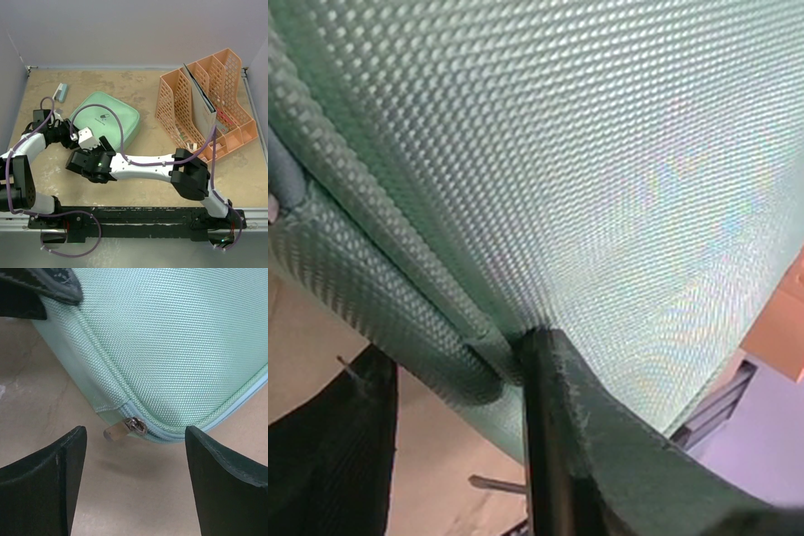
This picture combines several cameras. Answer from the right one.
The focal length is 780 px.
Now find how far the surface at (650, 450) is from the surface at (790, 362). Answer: 48.0 cm
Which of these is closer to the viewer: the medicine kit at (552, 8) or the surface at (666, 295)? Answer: The closer one is the medicine kit at (552, 8).
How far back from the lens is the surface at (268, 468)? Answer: Around 8.4 cm.
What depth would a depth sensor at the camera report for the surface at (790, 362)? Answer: I'd estimate 54.3 cm.
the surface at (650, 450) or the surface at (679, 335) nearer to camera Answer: The surface at (650, 450).
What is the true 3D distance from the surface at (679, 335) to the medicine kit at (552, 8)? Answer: Around 12.1 cm.
